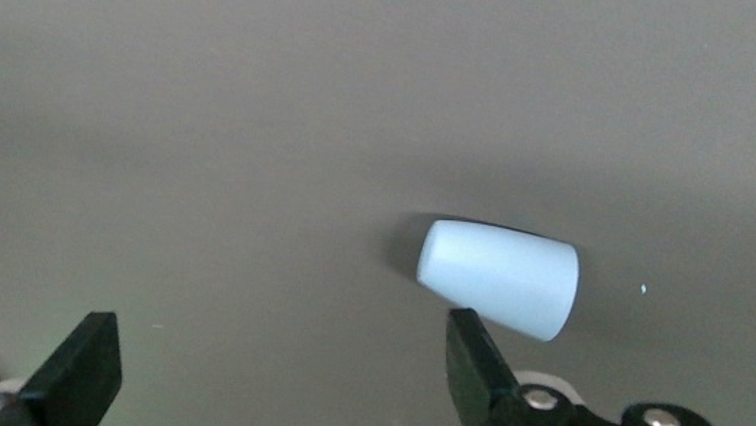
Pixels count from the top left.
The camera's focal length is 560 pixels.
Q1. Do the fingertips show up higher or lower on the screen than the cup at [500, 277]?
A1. Lower.

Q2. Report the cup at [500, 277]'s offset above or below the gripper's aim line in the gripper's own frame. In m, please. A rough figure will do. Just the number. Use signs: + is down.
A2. 0.07

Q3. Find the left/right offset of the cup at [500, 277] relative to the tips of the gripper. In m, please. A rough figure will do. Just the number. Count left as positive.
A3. -0.14

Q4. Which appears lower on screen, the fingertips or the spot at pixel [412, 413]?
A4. The spot at pixel [412, 413].

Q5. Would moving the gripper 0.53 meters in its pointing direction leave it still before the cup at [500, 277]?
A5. No.

